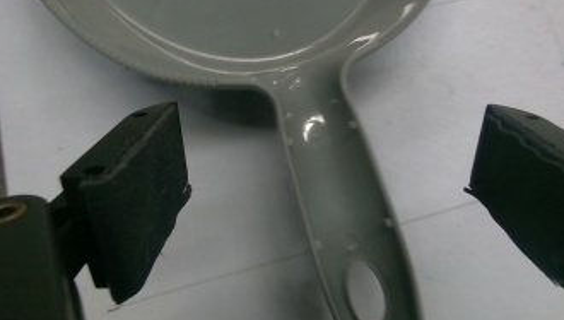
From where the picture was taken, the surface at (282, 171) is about 15.5 centimeters away.
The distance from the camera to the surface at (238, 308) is 14.5 centimeters.
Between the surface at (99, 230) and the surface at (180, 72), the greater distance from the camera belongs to the surface at (180, 72).
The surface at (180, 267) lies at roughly 14.7 centimeters from the camera.
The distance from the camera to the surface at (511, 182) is 8.3 centimeters.
